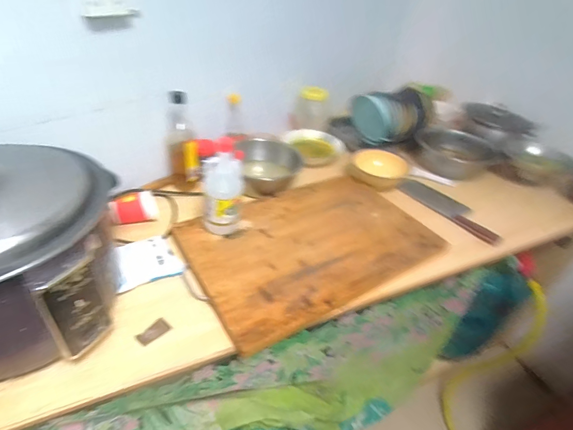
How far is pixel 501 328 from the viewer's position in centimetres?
150.0

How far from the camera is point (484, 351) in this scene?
1598mm

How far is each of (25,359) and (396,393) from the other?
38.57 inches

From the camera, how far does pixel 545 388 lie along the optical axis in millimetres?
1495

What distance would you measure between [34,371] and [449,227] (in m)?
0.924

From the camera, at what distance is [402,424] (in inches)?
50.60

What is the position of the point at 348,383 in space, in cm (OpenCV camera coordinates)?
(17.5, 47.8, 96.1)

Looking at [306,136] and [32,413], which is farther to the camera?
[306,136]

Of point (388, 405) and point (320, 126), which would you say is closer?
point (388, 405)

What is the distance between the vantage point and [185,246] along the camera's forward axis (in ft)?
2.418

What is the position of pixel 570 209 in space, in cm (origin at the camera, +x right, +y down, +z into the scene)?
(88.2, -1.7, 107.7)

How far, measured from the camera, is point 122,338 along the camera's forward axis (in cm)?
60.4

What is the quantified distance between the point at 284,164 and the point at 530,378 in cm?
150.3

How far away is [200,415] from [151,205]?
476mm

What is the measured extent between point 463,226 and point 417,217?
12.2cm

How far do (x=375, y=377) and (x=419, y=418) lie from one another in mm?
476

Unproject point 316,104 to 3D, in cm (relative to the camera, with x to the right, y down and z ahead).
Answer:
(10.8, -40.3, 123.5)

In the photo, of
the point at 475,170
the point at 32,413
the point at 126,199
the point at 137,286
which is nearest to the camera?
the point at 32,413

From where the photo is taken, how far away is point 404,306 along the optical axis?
0.843 meters

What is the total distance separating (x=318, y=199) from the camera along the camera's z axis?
92.2cm

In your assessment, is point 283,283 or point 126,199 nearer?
point 283,283

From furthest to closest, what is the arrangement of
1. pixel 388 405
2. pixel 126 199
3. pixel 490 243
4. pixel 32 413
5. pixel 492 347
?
1. pixel 492 347
2. pixel 388 405
3. pixel 490 243
4. pixel 126 199
5. pixel 32 413

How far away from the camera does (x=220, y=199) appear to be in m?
0.711
